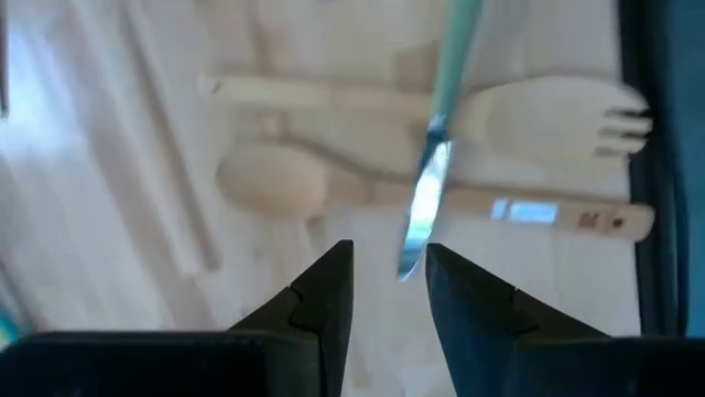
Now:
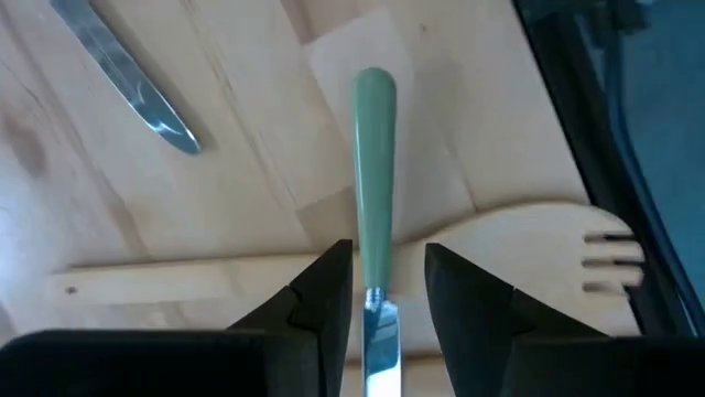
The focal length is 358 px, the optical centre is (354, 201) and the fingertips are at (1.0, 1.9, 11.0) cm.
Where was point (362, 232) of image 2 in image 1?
[440, 74]
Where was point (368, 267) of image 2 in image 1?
[439, 101]
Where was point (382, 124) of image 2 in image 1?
out of view
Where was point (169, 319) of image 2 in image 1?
[277, 126]
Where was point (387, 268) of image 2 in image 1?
[452, 106]
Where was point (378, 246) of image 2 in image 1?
[451, 86]
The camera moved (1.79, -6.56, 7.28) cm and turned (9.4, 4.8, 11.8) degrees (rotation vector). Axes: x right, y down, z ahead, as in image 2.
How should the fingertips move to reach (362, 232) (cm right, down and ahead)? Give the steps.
Match in image 1: (440, 74)
Lens distortion: small
With the camera's turn undone = (440, 74) rotated by (-9.4, -4.8, -11.8) degrees = (386, 127)
Shift in y = 127 - 232 = -105 px
Pixels from centre = 127 - 201 = -74 px
Depth = (focal length * move down - pixels from centre * move ahead) / shift = (358 * (-6.56) - (-74) * 7.28) / (-105) = (-2348.48 - (-538.72)) / (-105) = -1809.76 / (-105) = 17.2 cm
Right of the camera = (x - centre x) * depth / focal length = (362 - 354) * 17.2 / 358 = 0.4 cm
Down from the camera = (y - centre y) * depth / focal length = (232 - 201) * 17.2 / 358 = 1.5 cm
Offset = (right, down, depth) - fingertips = (0.4, 1.5, 17.2) - (1.0, 1.9, 11.0) = (-0.6, -0.4, 6.2) cm
Would closing now pinch that exact spot? no
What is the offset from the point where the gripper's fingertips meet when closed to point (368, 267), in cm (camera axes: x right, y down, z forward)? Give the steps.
Match in image 1: (439, 101)
Lens distortion: small
With the camera's turn undone = (439, 101) rotated by (-9.4, -4.8, -11.8) degrees = (390, 151)
Shift in y = 151 - 267 = -116 px
Pixels from centre = 151 - 201 = -50 px
Depth = (focal length * move down - pixels from centre * move ahead) / shift = (358 * (-6.56) - (-50) * 7.28) / (-116) = (-2348.48 - (-364)) / (-116) = -1984.48 / (-116) = 17.1 cm
Right of the camera = (x - centre x) * depth / focal length = (368 - 354) * 17.1 / 358 = 0.7 cm
Down from the camera = (y - centre y) * depth / focal length = (267 - 201) * 17.1 / 358 = 3.2 cm
Offset = (right, down, depth) - fingertips = (0.7, 3.2, 17.1) - (1.0, 1.9, 11.0) = (-0.3, 1.3, 6.1) cm
Would closing now pinch that exact spot? no
